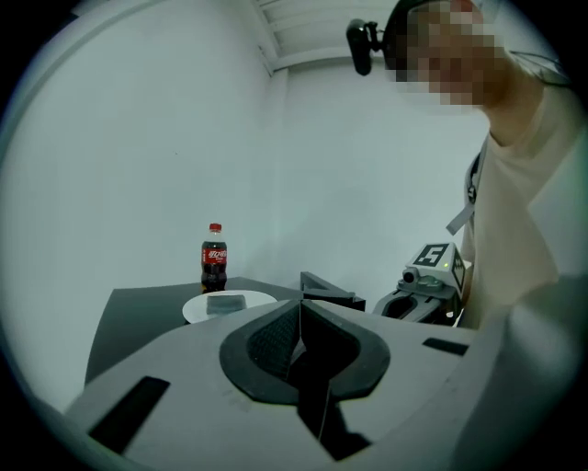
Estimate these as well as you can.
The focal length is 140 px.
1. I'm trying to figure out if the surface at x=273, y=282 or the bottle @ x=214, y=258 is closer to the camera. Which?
The bottle @ x=214, y=258.
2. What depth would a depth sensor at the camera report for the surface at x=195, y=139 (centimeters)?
36.8 cm.
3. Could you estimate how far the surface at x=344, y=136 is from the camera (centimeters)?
66.3 cm.
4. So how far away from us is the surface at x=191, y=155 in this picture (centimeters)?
36.8 cm.
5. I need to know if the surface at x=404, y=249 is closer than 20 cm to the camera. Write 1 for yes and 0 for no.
0
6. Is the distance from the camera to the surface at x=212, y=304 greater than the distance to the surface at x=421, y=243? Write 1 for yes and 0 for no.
0
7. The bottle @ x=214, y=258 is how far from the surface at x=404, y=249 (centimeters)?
73.1 cm.
